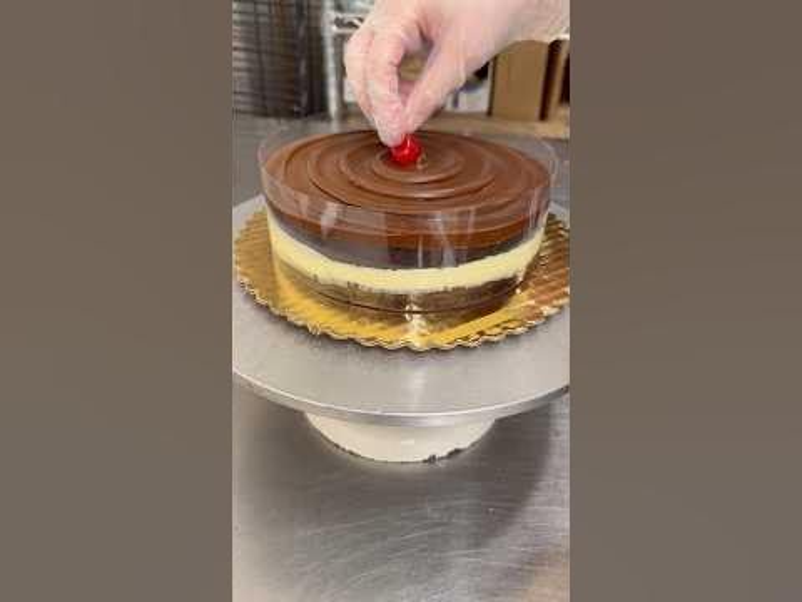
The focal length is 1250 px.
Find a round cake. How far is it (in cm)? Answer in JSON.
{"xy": [406, 218], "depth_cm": 93.0}
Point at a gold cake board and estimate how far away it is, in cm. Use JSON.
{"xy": [405, 326], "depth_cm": 96.1}
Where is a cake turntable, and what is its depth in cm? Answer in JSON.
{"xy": [393, 380], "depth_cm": 91.2}
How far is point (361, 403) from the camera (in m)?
0.888
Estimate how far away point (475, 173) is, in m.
1.015
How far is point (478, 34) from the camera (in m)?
1.036
